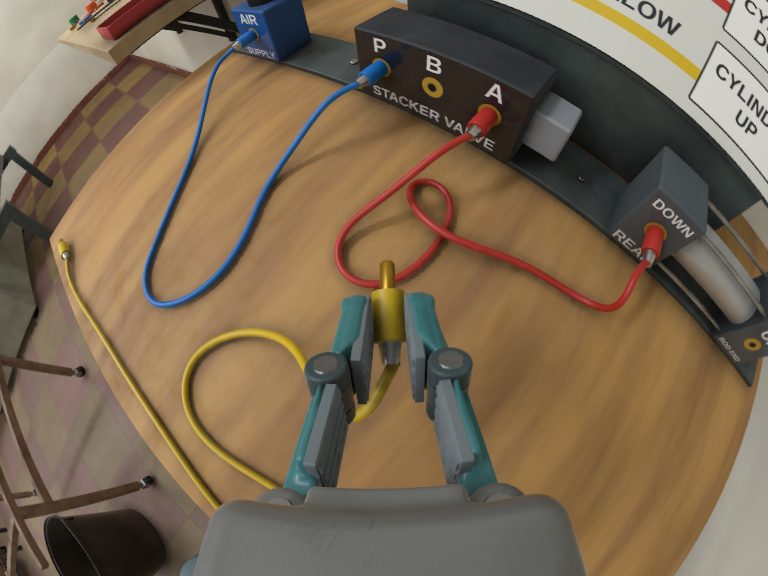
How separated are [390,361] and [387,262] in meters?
0.047

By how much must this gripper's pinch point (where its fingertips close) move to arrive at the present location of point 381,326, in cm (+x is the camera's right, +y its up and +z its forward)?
(-0.3, 0.3, 0.6)

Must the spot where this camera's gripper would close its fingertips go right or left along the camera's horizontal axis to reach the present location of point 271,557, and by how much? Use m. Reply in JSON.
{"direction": "left", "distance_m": 0.021}

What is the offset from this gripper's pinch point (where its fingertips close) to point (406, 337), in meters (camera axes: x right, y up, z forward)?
(0.008, -0.002, 0.003)

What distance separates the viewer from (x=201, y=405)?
0.214 m

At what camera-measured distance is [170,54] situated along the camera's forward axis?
4.248 feet

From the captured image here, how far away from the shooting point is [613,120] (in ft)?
0.694

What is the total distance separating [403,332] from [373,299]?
0.021 metres

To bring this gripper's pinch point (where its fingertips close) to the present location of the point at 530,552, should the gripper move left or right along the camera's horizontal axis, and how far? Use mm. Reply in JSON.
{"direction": "right", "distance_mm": 22}

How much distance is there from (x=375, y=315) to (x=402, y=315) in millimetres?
12

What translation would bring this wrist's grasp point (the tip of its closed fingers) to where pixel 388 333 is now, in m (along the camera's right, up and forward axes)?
(0.000, 0.000, 0.004)

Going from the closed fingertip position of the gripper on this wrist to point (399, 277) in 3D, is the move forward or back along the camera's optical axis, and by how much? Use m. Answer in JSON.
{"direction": "forward", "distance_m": 0.095}

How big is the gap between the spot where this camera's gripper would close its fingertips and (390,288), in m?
0.022

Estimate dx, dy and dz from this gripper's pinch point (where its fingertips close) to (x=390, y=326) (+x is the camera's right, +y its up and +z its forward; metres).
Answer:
(0.001, 0.003, 0.005)

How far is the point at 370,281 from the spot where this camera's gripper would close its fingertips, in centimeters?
10.0

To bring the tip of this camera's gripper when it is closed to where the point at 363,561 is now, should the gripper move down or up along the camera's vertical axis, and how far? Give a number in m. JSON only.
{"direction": "down", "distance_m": 0.023}

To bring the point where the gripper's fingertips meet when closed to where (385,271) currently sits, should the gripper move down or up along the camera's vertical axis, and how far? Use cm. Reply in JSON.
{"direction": "up", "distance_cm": 2.8}

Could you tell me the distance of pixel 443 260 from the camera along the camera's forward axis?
238 mm

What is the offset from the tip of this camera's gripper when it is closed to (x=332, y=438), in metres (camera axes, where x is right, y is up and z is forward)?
(-0.017, -0.023, -0.051)

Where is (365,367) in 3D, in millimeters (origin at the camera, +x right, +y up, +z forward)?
(-7, -28, 111)
